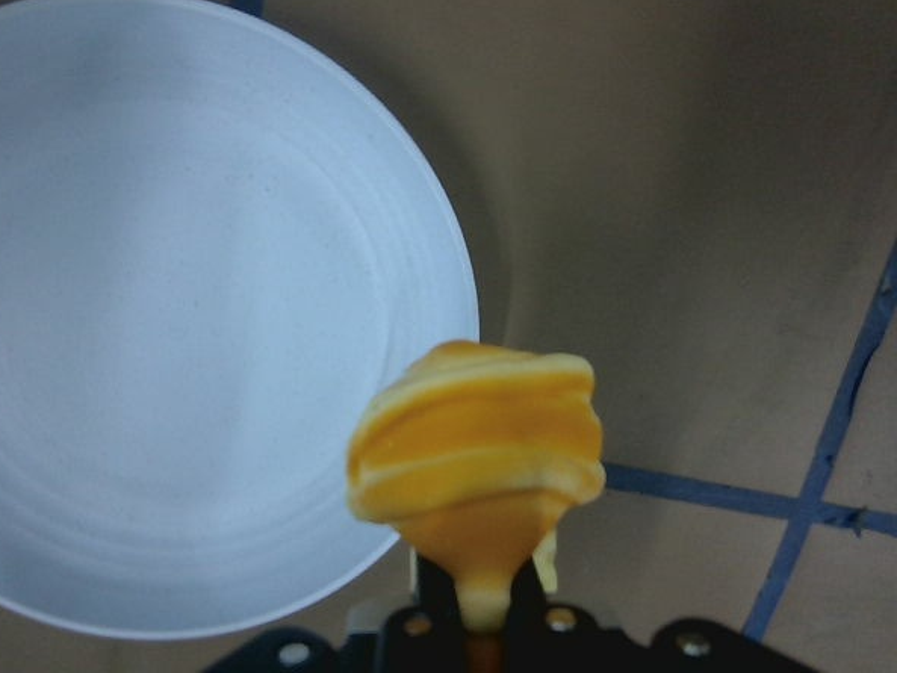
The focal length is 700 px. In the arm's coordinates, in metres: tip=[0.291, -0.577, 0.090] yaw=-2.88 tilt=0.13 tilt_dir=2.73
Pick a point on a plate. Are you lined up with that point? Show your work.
Plate: at (195, 245)
Spot straight below the gripper: (423, 422)
Offset right in the image ≈ -0.073 m
Offset up in the image ≈ 0.066 m
Image right, in the arm's axes = (cos(yaw), sin(yaw)) = (cos(-2.88), sin(-2.88)) = (-0.966, -0.259)
Image up, in the arm's axes = (-sin(yaw), cos(yaw)) = (0.259, -0.966)
Move = offset right · image right + offset up · image up = -0.073 · (-0.966, -0.259) + 0.066 · (0.259, -0.966) = (0.088, -0.045) m
Target = tip + move = (0.291, -0.577) + (0.088, -0.045) = (0.379, -0.622) m
Distance to move = √(0.088² + (-0.045)²) = 0.099 m
Lined up (within 0.02 m)? 0.099 ≥ 0.02, so no
